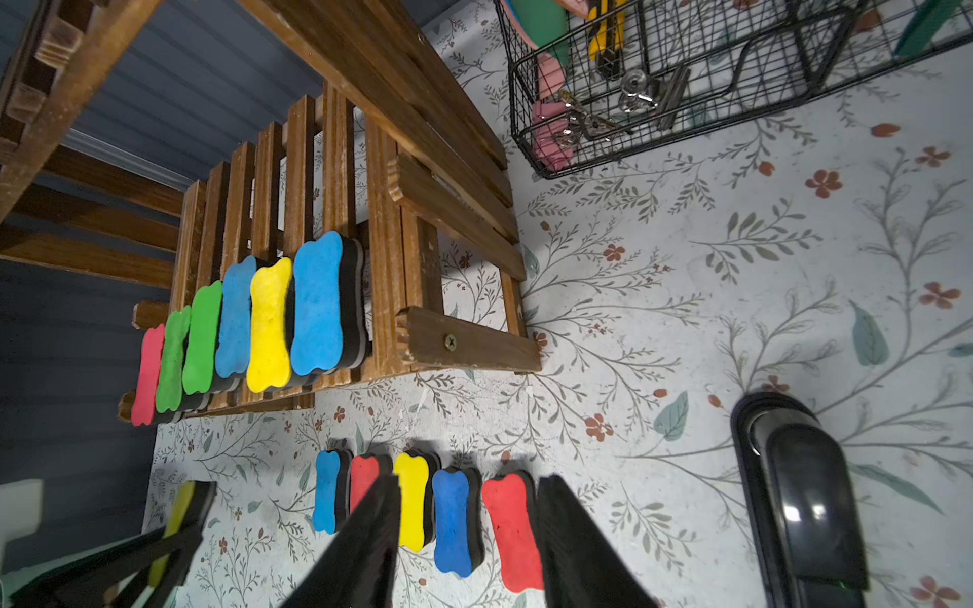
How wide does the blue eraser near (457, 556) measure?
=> 3.5cm.
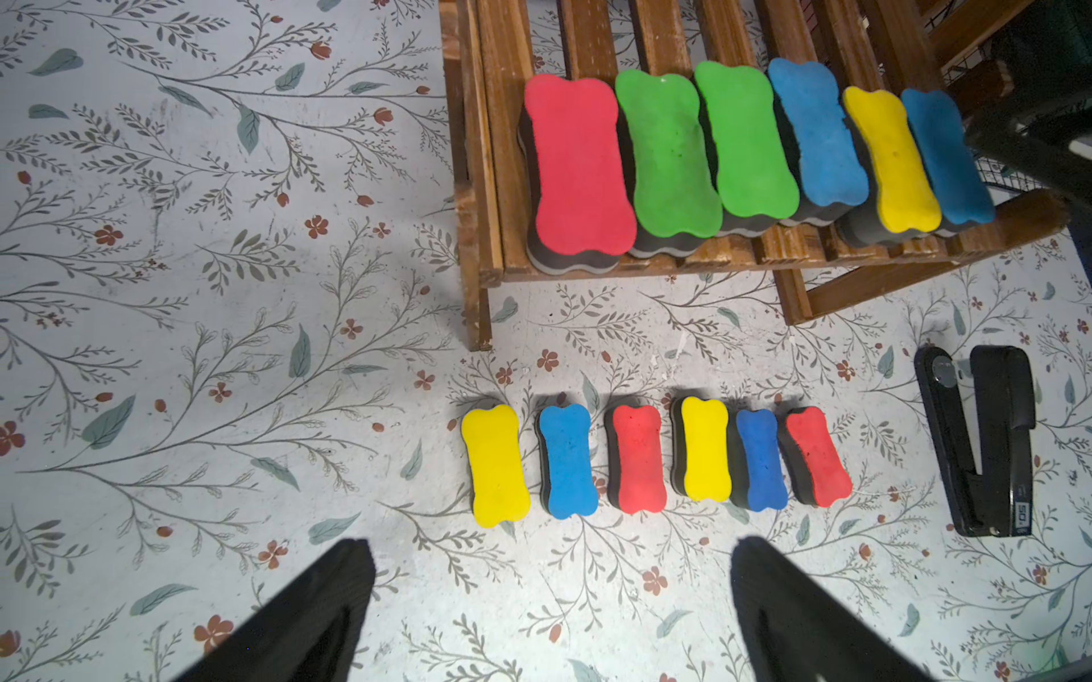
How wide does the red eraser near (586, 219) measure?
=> 3.1cm.
